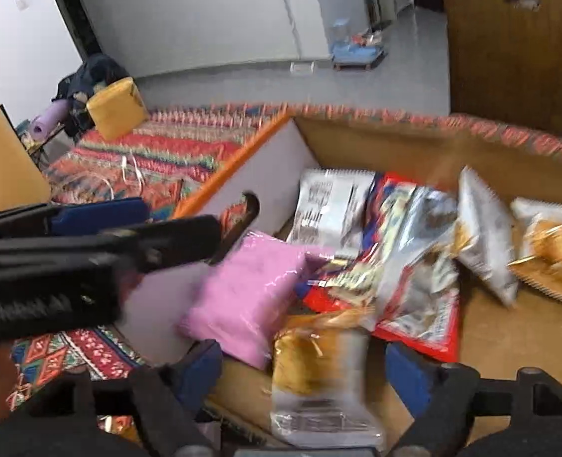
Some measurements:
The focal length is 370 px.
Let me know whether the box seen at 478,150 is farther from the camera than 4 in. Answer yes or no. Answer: Yes.
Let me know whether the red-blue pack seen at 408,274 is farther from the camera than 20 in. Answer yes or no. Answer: No.
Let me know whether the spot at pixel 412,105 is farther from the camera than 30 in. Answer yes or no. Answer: Yes.
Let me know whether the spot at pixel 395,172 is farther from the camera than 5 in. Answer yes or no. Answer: Yes.
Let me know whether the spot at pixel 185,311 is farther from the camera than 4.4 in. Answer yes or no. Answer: Yes.
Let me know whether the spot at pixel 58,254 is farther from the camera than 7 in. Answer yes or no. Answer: No.
